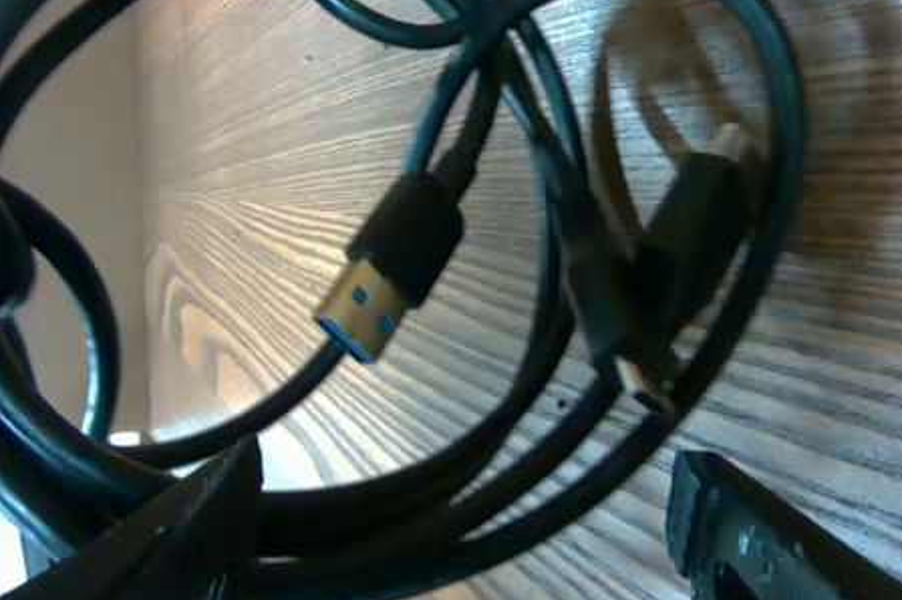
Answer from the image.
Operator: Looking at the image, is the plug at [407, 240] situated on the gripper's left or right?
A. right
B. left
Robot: B
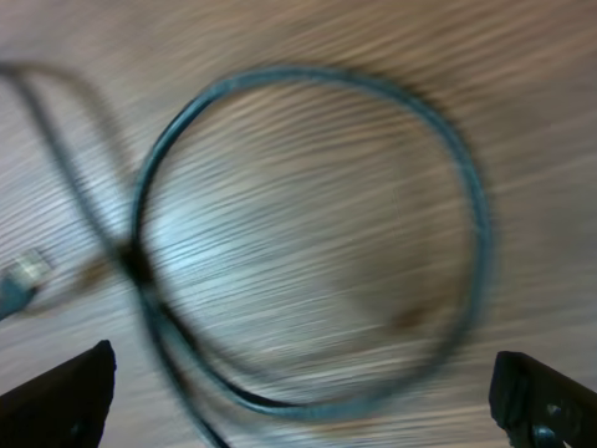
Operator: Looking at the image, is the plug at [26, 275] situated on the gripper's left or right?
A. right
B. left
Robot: B
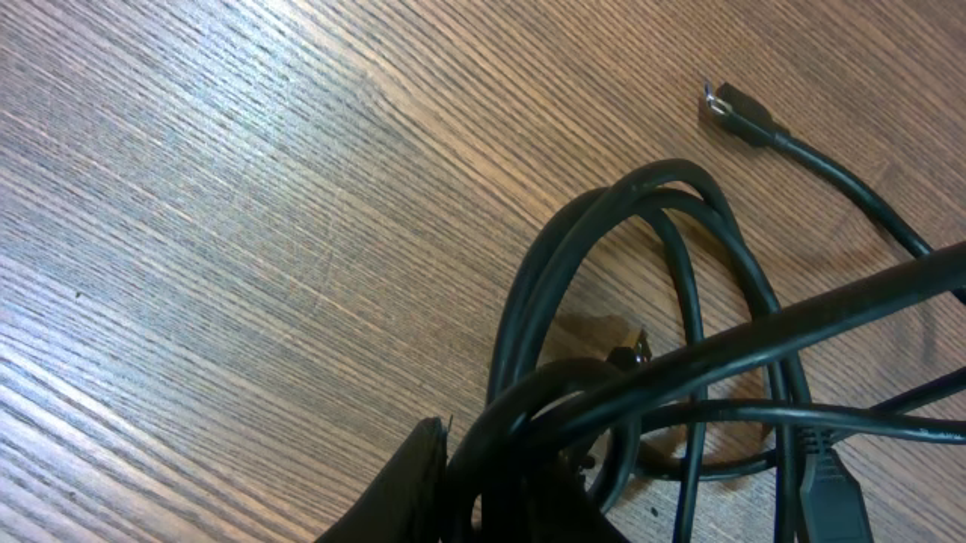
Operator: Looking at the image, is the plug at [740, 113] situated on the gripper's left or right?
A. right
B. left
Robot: A
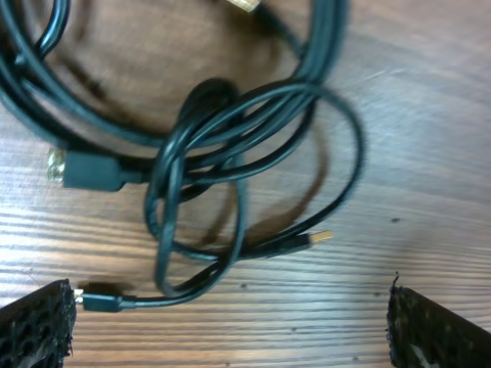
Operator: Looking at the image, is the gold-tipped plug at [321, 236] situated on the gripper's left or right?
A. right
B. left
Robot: A
